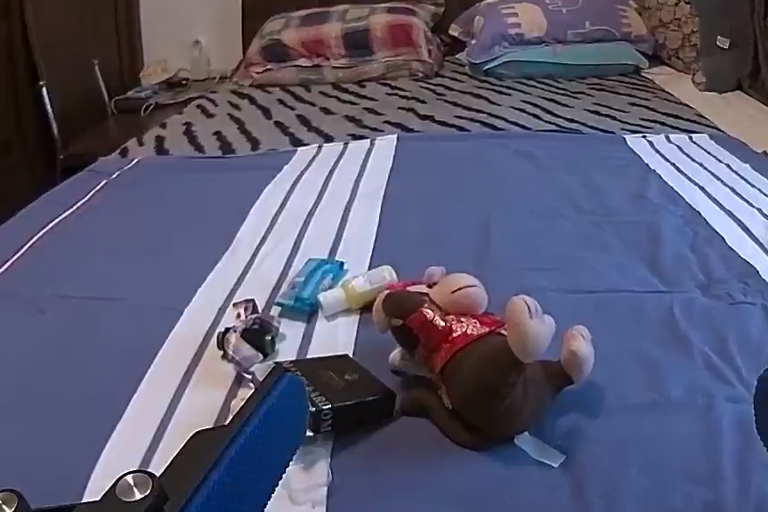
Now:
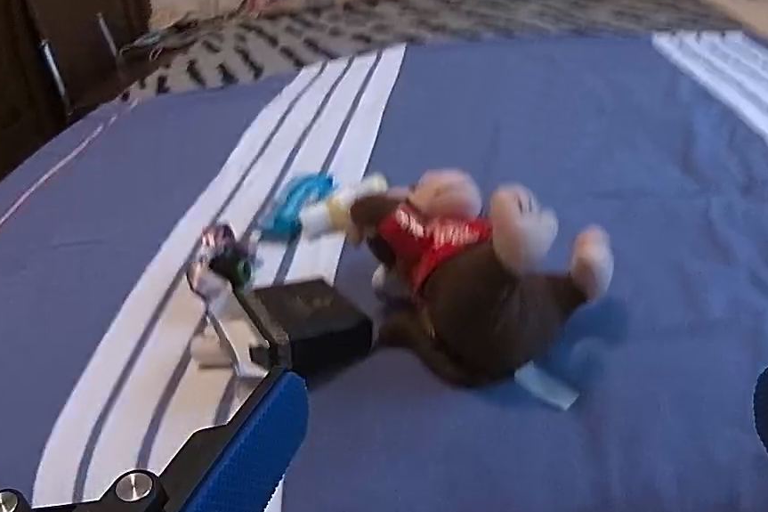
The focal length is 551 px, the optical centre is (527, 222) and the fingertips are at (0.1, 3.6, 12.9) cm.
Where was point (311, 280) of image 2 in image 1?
[337, 355]
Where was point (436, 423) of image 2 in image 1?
[451, 476]
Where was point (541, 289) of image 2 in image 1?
[538, 373]
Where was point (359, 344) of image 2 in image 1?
[385, 411]
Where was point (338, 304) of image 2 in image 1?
[365, 378]
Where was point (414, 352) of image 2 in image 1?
[430, 420]
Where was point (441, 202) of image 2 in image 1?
[457, 300]
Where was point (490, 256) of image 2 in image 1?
[503, 349]
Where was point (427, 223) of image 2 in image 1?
[446, 317]
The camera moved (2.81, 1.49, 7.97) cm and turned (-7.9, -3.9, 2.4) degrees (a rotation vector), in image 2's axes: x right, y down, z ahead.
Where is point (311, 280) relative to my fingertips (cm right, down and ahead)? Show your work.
Same point in image 1: (337, 355)
Lens distortion: small
Without the rotation = (337, 355) rotated by (7.9, 3.9, -2.4) degrees = (386, 282)
Disparity in x = 386 - 311 = 75 px
Pixels from centre = 386 - 527 = -141 px
Depth = (focal length × move right - pixels from centre × move ahead) / disparity = (551 × 2.81 - (-141) × 7.97) / 75 = (1548.31 - (-1123.77)) / 75 = 2672.08 / 75 = 35.6 cm
Right of the camera ≈ -14.8 cm
Down from the camera ≈ 3.9 cm
From the fingertips = (right, down, depth) - fingertips = (-14.8, 3.9, 35.6) - (0.1, 3.6, 12.9) = (-14.9, 0.3, 22.7) cm
Between the fingers? no
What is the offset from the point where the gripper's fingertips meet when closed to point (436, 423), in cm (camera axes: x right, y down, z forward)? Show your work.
Same point in image 1: (451, 476)
Lens distortion: noticeable, but triangulation still works here
Without the rotation = (451, 476) rotated by (7.9, 3.9, -2.4) degrees = (500, 390)
Disparity in x = 500 - 436 = 64 px
Pixels from centre = 500 - 527 = -27 px
Depth = (focal length × move right - pixels from centre × move ahead) / disparity = (551 × 2.81 - (-27) × 7.97) / 64 = (1548.31 - (-215.19)) / 64 = 1763.5 / 64 = 27.6 cm
Right of the camera ≈ -4.8 cm
Down from the camera ≈ 10.6 cm
From the fingertips = (right, down, depth) - fingertips = (-4.8, 10.6, 27.6) - (0.1, 3.6, 12.9) = (-4.9, 7.0, 14.7) cm
Between the fingers? no
